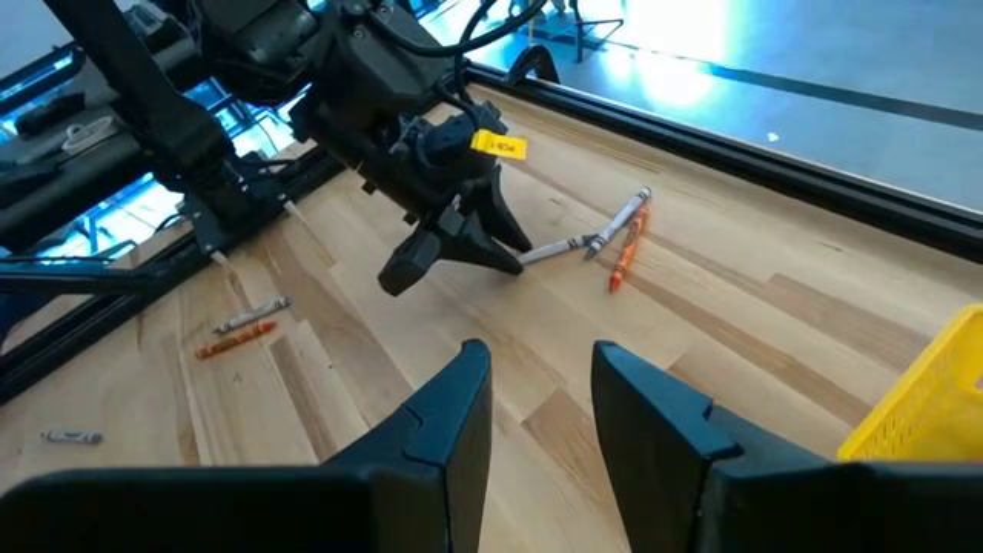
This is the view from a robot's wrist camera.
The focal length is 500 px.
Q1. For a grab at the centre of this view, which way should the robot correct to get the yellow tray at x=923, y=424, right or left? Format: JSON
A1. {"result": "right"}

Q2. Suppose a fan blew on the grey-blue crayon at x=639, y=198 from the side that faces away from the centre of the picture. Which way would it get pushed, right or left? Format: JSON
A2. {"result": "left"}

